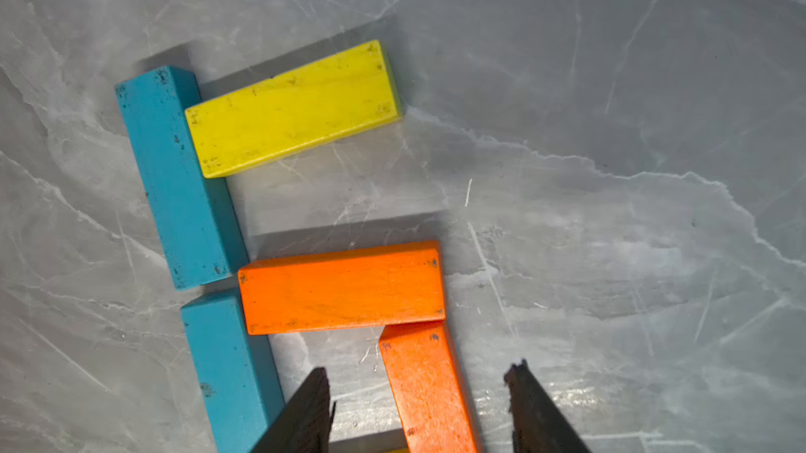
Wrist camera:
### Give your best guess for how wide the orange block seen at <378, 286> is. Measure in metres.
That'd be about 0.031 m.

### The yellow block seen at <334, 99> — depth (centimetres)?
It's about 14.0 cm away.

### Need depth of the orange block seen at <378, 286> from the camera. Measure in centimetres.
Close to 14.5 cm.

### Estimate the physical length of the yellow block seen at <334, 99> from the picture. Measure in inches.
close to 3.6 in

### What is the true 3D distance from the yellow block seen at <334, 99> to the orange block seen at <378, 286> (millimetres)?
roughly 74 mm

